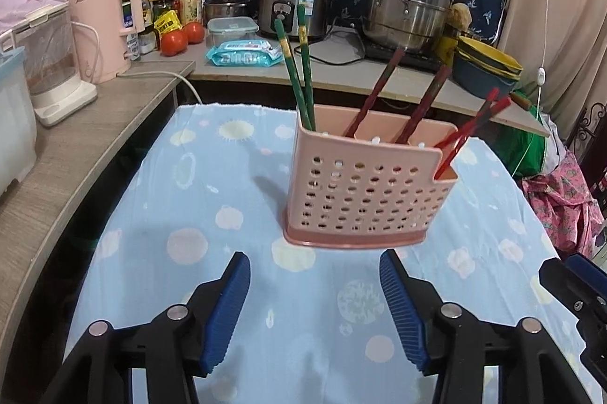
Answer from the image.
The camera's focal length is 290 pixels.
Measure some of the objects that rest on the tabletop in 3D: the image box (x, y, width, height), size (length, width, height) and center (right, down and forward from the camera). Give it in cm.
pink plastic basket: [284, 105, 174, 144], [18.4, 8.3, 14.2], [7.6, -2.1, 31.2] cm

